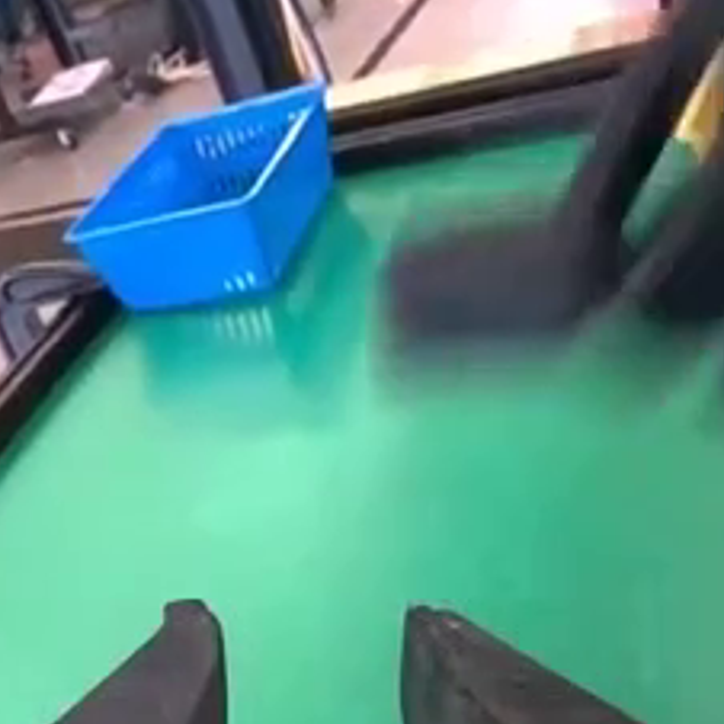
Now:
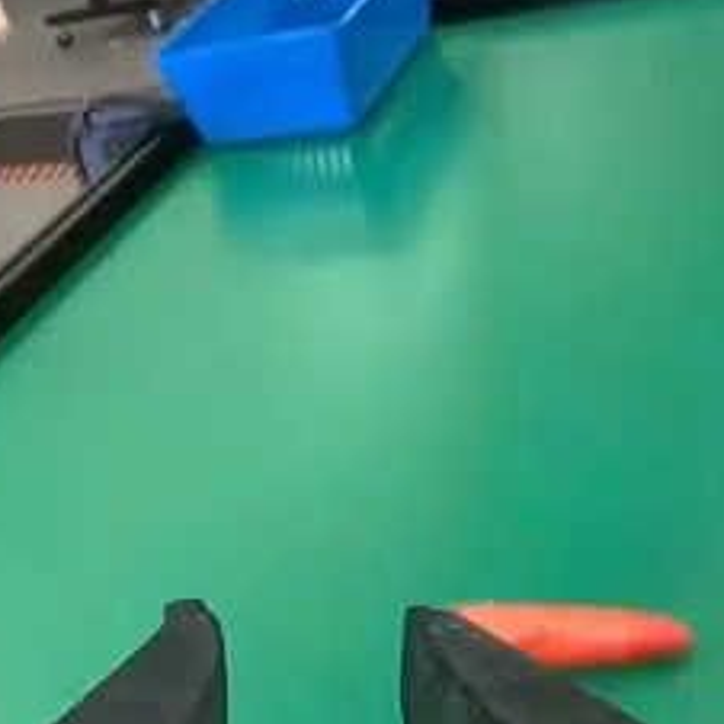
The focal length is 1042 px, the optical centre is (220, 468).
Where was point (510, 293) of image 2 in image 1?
[440, 463]
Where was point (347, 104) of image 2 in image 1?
[263, 270]
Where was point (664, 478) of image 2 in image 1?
[610, 662]
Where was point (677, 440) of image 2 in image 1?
[617, 619]
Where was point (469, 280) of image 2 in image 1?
[399, 450]
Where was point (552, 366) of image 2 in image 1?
[489, 542]
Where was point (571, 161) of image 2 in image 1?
hidden
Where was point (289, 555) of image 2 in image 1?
out of view
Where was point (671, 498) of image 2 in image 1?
[618, 683]
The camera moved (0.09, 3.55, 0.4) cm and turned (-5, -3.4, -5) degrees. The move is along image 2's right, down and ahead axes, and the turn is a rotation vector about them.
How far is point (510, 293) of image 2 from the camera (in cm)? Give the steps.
Same point in image 1: (440, 463)
Lens distortion: small
Without the rotation = (440, 463) rotated by (5, 3.4, 5) degrees = (510, 393)
Disparity in y = 393 - 293 = 100 px
Pixels from centre = 393 - 468 = -75 px
Depth = (focal length · move down - pixels from centre · move ahead) / disparity = (1042 · 3.55 - (-75) · 0.4) / 100 = (3699.1 - (-30)) / 100 = 3729.1 / 100 = 37.3 cm
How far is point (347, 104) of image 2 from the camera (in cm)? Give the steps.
Same point in image 1: (263, 270)
Lens distortion: small
Without the rotation = (263, 270) rotated by (5, 3.4, 5) degrees = (348, 180)
Disparity in y = 180 - 104 = 76 px
Pixels from centre = 180 - 468 = -288 px
Depth = (focal length · move down - pixels from centre · move ahead) / disparity = (1042 · 3.55 - (-288) · 0.4) / 76 = (3699.1 - (-115.2)) / 76 = 3814.3 / 76 = 50.2 cm
